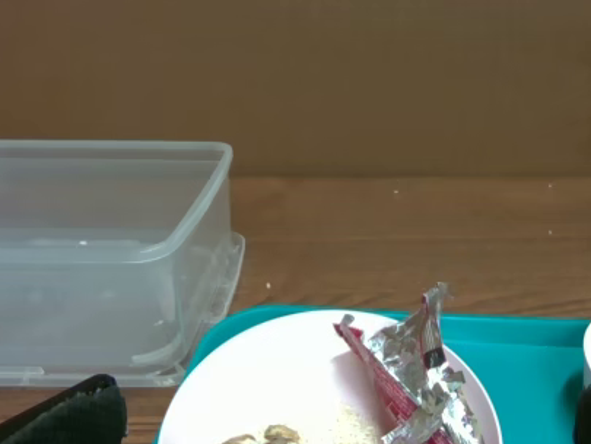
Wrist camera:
Query: To tow the teal tray at [520, 351] closer to the centre of the photo, which side of it should the rope be tied to, right or left?
Result: left
Query: If the gripper slid straight sideways into the red-and-silver wrapper at [432, 443], which side of the red-and-silver wrapper at [432, 443], as the camera sees it, would not take the hit, right or left?
Result: right
Query: Suppose the red-and-silver wrapper at [432, 443] gets flicked horizontally so it leaves the picture as soon as possible. Does it go left or right?
Result: right
